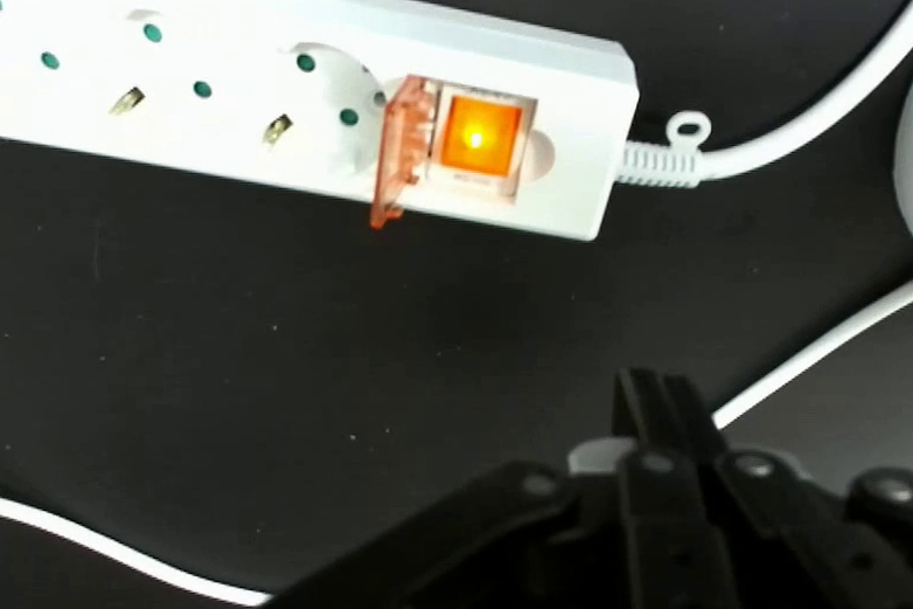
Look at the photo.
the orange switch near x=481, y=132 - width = 2.0 cm
